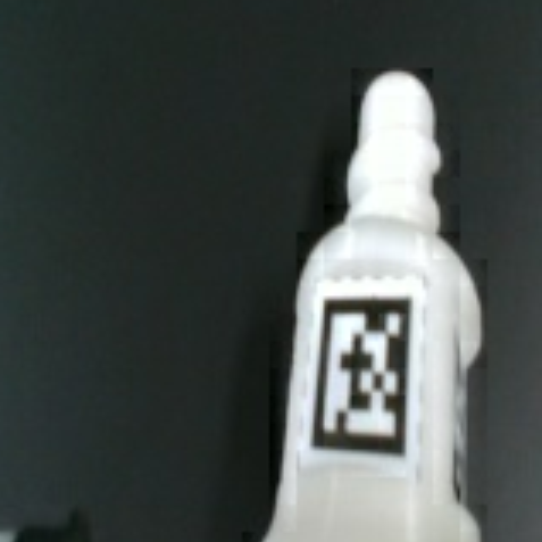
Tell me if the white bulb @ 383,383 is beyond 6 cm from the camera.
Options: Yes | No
Yes
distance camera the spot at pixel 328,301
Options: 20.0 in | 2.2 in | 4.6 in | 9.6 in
4.6 in
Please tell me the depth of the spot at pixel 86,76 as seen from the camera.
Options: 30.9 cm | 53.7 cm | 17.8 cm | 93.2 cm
17.8 cm
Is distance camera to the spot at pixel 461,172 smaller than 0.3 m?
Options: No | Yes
Yes
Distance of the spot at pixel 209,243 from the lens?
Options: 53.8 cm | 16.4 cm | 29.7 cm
16.4 cm
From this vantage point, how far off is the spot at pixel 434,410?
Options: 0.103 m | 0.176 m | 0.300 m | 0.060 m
0.103 m
